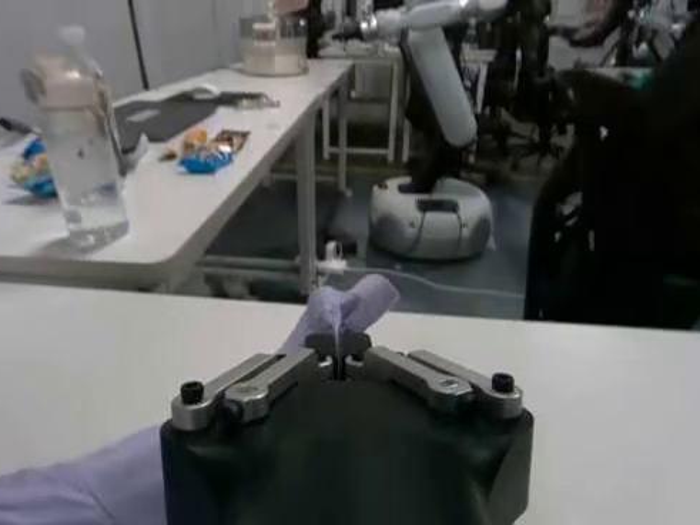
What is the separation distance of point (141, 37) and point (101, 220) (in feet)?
8.882

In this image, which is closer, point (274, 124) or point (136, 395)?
point (136, 395)

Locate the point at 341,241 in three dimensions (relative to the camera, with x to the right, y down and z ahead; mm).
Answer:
(-43, -104, 2403)

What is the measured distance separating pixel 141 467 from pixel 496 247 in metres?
2.305

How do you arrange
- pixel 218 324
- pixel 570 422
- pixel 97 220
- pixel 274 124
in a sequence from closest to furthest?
pixel 570 422, pixel 218 324, pixel 97 220, pixel 274 124

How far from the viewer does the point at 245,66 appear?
2.014 m

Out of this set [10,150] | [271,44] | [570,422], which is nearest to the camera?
[570,422]

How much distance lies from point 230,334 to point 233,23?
172.43 inches

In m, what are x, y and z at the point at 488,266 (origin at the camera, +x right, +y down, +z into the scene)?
(0.651, 0.017, 2.226)

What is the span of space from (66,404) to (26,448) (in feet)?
0.129

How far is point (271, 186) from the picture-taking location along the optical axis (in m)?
3.170

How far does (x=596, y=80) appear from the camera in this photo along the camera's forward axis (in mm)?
848

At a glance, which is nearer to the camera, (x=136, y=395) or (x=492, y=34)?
(x=136, y=395)

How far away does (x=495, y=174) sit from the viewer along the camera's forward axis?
3.373m

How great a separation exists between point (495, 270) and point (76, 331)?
1.995 m

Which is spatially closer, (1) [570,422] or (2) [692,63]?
(1) [570,422]

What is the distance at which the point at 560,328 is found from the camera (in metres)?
0.426

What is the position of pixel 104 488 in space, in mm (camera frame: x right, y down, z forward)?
(-134, 123, 254)

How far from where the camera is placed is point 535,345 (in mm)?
403

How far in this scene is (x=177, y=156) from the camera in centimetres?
89.9

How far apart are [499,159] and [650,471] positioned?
142.46 inches

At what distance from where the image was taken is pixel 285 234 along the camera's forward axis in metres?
2.486

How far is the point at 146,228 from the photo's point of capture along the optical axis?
60.2 centimetres
